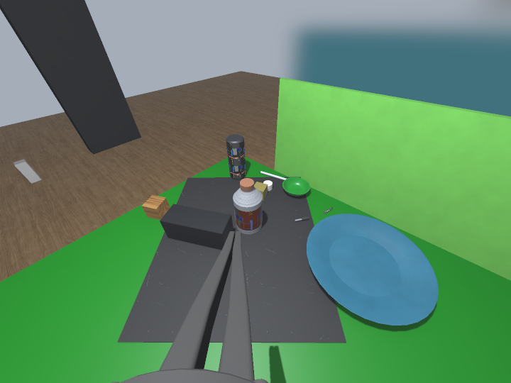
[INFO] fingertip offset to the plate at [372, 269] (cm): right: 25.7, then down: 17.7, then forward: 20.2
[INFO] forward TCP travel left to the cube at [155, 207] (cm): 32.4
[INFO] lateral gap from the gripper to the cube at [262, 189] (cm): right: 3.9
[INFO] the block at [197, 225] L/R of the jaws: left
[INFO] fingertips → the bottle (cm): 25.6
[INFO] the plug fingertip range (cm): 37.1
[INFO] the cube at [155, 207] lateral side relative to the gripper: left
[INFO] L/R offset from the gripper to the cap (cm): right: 6.2
